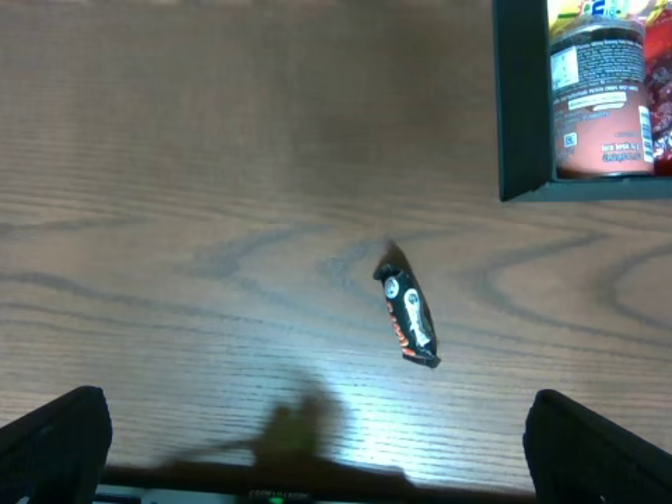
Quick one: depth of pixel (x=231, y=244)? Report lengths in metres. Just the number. 0.361
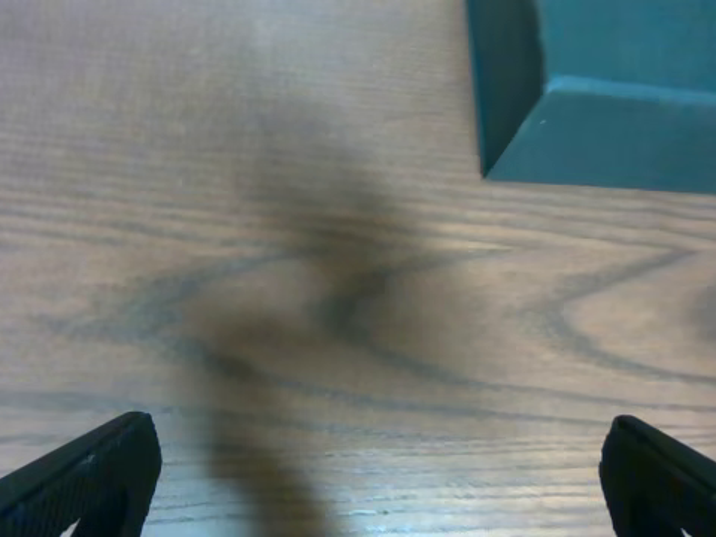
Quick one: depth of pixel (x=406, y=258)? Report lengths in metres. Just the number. 0.250
